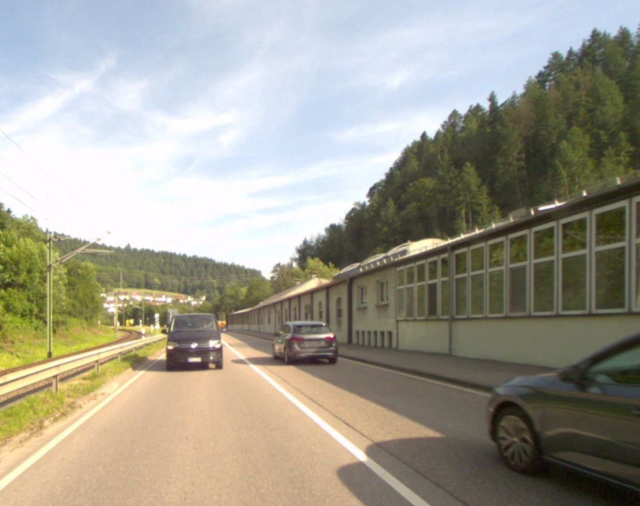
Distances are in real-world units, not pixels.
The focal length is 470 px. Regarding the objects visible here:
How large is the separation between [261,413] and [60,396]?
174 inches

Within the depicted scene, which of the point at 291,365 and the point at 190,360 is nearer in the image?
the point at 190,360

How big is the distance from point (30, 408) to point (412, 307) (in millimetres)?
17022

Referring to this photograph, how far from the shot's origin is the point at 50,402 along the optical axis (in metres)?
7.91

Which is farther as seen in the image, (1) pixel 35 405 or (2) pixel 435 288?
(2) pixel 435 288

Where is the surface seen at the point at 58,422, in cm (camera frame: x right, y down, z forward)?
(-435, 280, 687)

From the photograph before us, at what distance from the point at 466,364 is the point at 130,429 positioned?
427 inches

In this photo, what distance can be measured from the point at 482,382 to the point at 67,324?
5038 centimetres

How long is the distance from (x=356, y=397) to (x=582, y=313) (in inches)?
246

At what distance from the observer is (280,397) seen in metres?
9.82

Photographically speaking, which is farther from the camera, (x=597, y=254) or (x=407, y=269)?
(x=407, y=269)

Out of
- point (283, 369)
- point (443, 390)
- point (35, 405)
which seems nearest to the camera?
point (35, 405)

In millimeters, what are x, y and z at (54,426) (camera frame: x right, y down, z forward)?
(-4238, 2747, 6553)

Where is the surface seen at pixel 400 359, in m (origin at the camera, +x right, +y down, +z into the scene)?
(2.57, 3.69, 17.08)

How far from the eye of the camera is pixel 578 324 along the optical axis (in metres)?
13.2

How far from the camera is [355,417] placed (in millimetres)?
7838

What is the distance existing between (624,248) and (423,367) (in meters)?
5.27

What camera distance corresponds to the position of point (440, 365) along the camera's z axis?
14.9 meters

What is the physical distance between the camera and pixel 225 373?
46.6 feet

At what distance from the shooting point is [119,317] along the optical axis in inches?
2860

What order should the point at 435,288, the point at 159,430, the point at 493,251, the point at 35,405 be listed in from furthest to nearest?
the point at 435,288, the point at 493,251, the point at 35,405, the point at 159,430

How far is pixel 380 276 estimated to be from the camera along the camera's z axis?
25.9 m

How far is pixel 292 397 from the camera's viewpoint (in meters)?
9.82
